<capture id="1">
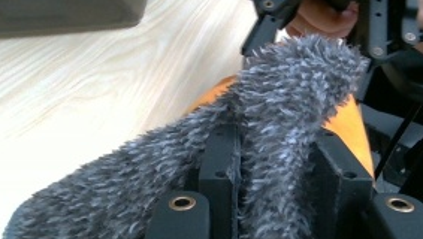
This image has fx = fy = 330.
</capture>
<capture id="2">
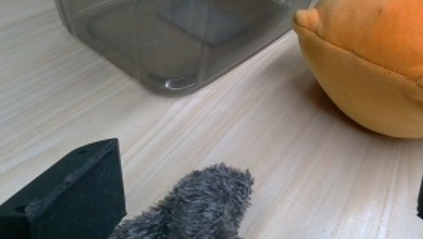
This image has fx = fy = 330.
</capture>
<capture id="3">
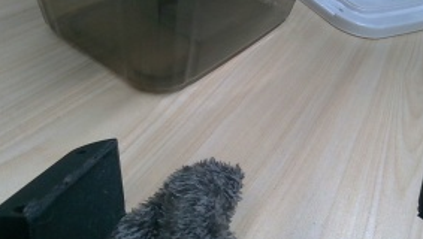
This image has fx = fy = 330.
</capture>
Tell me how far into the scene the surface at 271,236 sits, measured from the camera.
16 cm.
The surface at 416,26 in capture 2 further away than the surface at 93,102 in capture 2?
No.
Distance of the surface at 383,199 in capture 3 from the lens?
18 cm.
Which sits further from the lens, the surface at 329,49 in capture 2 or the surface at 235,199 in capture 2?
The surface at 329,49 in capture 2.
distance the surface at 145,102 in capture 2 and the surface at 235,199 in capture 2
10 cm.
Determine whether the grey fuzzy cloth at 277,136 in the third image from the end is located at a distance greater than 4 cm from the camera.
Yes.
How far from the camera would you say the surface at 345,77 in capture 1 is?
12 cm.
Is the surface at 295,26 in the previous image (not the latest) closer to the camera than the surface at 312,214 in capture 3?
No.
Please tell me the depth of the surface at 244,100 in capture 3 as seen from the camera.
23 cm.
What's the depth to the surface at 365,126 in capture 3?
23 cm.
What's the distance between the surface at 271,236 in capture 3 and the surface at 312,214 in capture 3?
3 cm.
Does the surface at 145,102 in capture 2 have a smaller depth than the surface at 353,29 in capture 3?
Yes.
